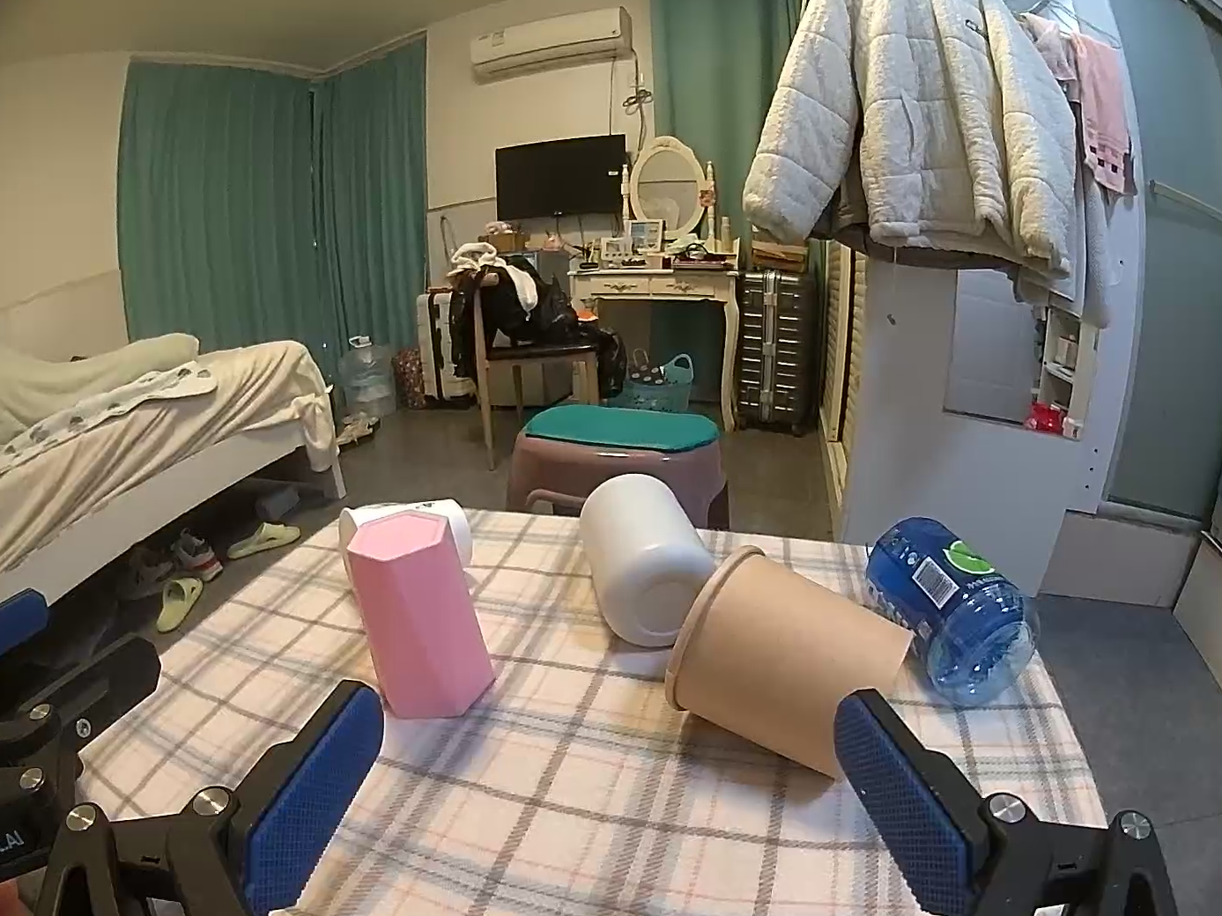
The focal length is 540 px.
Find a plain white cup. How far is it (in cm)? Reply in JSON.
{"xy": [643, 561], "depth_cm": 28.6}
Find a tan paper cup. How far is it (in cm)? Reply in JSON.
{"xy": [779, 653], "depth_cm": 20.4}
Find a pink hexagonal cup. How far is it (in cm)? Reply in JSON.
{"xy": [420, 613], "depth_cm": 24.0}
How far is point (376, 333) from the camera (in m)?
3.295
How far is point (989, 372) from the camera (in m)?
2.482
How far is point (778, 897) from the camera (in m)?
0.168
